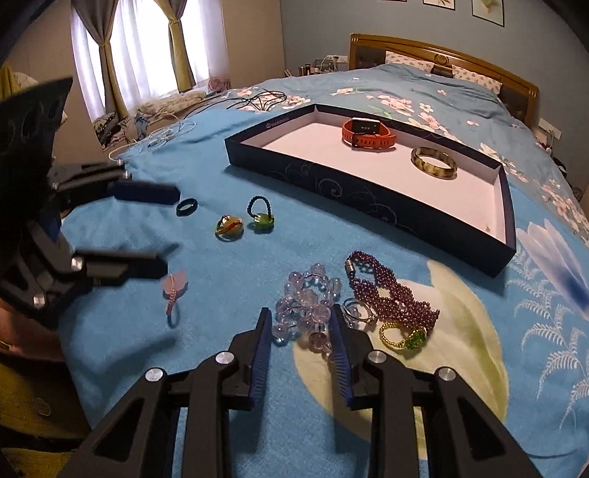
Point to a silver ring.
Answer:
(355,309)

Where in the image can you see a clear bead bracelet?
[305, 301]

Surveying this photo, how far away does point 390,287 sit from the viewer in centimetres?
13.7

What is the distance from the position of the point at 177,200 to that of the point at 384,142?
0.245 meters

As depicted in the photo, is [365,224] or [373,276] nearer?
[373,276]

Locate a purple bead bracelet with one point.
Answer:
(389,294)

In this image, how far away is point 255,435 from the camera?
0.271ft

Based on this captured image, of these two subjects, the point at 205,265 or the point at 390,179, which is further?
the point at 390,179

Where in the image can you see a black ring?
(186, 206)

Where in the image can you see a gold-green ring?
[403,336]

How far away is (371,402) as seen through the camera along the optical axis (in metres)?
0.061

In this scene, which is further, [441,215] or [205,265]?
[205,265]

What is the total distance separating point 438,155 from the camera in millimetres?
258

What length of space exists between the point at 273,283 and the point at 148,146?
0.410 meters

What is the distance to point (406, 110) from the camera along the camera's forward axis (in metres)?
0.585

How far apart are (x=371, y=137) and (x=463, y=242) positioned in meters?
0.178

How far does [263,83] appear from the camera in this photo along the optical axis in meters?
1.146

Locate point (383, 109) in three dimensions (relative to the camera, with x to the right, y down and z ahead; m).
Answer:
(0.236, -0.355, 0.537)

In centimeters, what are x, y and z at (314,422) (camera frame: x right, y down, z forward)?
(0.9, 8.7, 8.7)

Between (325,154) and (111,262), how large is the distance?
0.241 m

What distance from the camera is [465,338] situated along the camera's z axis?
0.105 m

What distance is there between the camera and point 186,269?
6.28 inches
